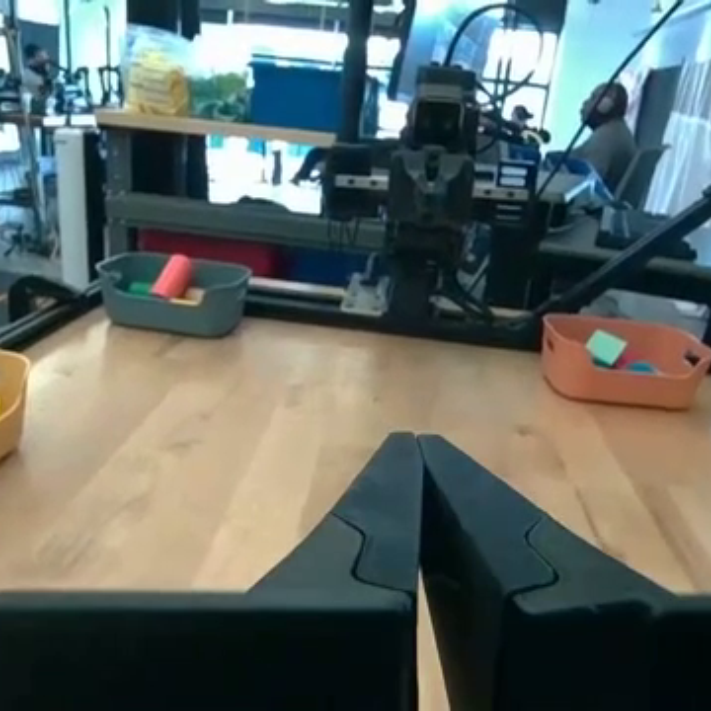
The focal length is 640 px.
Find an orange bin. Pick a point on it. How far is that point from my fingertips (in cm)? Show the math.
Where the fingertips would meet: pixel (414, 474), depth ≈ 11.0 cm
Orange bin: pixel (668, 346), depth ≈ 68.4 cm
Ahead = object depth - fingertip depth = 68.4 - 11.0 = 57.4 cm
Right of the fingertips ≈ 32.6 cm
Down from the fingertips ≈ -3.6 cm
Straight-line distance = sqrt(ahead^2 + right^2 + down^2) = sqrt(57.4^2 + 32.6^2 + (-3.6)^2) = 66.1 cm
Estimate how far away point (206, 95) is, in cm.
230.7
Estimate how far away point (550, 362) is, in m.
0.66
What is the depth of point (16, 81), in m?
3.84
